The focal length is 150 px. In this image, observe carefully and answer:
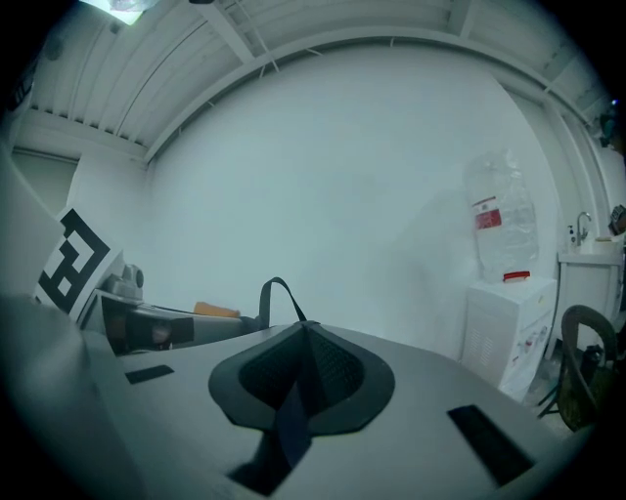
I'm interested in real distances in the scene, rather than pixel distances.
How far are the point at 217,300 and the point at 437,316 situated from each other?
1.199 m

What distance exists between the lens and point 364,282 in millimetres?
609

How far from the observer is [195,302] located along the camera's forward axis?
89.7 centimetres

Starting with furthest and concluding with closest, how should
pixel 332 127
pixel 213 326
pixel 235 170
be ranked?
pixel 235 170 > pixel 332 127 > pixel 213 326

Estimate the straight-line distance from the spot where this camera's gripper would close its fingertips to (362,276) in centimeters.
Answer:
55.5

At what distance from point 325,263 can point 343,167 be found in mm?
461

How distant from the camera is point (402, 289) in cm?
56.3

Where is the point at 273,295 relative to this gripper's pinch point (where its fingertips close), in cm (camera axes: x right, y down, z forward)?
(-19.3, 18.0, 61.7)

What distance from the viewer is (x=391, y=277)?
0.578 meters

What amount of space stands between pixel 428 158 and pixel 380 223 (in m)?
0.419

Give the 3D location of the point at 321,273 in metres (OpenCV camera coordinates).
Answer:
(0.038, 0.110, 0.661)

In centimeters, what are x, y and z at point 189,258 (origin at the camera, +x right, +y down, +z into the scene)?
(-92.3, 6.5, 92.4)

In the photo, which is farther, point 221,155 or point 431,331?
point 221,155

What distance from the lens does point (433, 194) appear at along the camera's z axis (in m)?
0.532

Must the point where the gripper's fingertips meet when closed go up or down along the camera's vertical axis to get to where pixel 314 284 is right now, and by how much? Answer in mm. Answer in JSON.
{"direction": "down", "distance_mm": 107}

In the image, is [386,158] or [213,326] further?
[386,158]

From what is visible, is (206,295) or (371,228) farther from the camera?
(206,295)

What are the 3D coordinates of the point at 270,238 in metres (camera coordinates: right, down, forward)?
(-0.214, -0.055, 0.735)

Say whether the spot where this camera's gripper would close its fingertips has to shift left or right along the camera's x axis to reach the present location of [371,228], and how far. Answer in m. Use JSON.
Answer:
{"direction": "right", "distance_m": 0.257}

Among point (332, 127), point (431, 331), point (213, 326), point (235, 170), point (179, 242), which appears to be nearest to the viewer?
point (213, 326)

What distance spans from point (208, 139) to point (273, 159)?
0.819 meters

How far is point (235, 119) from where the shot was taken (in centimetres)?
86.4

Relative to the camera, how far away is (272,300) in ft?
2.374

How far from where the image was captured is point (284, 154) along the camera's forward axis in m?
0.731

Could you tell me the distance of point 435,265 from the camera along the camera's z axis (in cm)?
52.6

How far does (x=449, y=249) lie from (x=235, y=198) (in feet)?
3.743

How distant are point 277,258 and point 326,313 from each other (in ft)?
1.160
